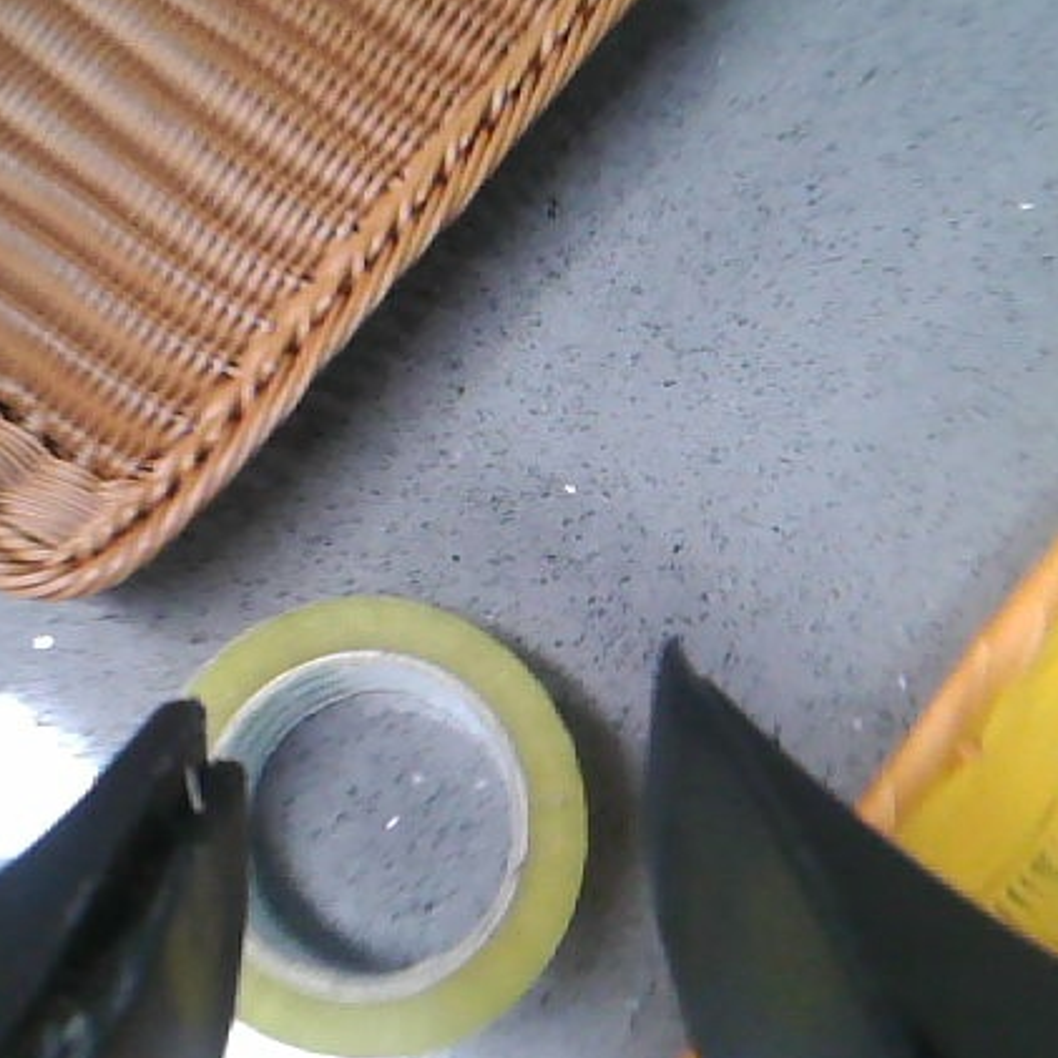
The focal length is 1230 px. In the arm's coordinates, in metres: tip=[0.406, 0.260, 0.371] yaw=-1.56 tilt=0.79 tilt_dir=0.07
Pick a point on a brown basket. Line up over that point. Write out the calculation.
Brown basket: at (21, 172)
Going straight down, the gripper lands at: (488, 919)
Offset right in the image: about -0.145 m
Offset up in the image: about 0.234 m
Image right, in the arm's axes = (cos(yaw), sin(yaw)) = (cos(-1.56), sin(-1.56)) = (0.011, -1.000)
Image up, in the arm's axes = (-sin(yaw), cos(yaw)) = (1.000, 0.011)
Move = offset right * image right + offset up * image up = -0.145 * (0.011, -1.000) + 0.234 * (1.000, 0.011) = (0.232, 0.148) m
New position = tip + move = (0.406, 0.260) + (0.232, 0.148) = (0.638, 0.408) m
Length of the move = sqrt(0.232^2 + 0.148^2) = 0.275 m
Lined up before the move (within 0.02 m)? 0.275 >= 0.02, so no
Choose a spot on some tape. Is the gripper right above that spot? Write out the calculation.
Tape: at (310, 659)
Going straight down, the gripper lands at: (488, 919)
Offset right in the image: about -0.043 m
Offset up in the image: about 0.062 m
Image right, in the arm's axes = (cos(yaw), sin(yaw)) = (cos(-1.56), sin(-1.56)) = (0.011, -1.000)
Image up, in the arm's axes = (-sin(yaw), cos(yaw)) = (1.000, 0.011)
Move = offset right * image right + offset up * image up = -0.043 * (0.011, -1.000) + 0.062 * (1.000, 0.011) = (0.062, 0.044) m
New position = tip + move = (0.406, 0.260) + (0.062, 0.044) = (0.468, 0.304) m
Length of the move = sqrt(0.062^2 + 0.044^2) = 0.076 m
Lined up (within 0.02 m)? 0.076 >= 0.02, so no
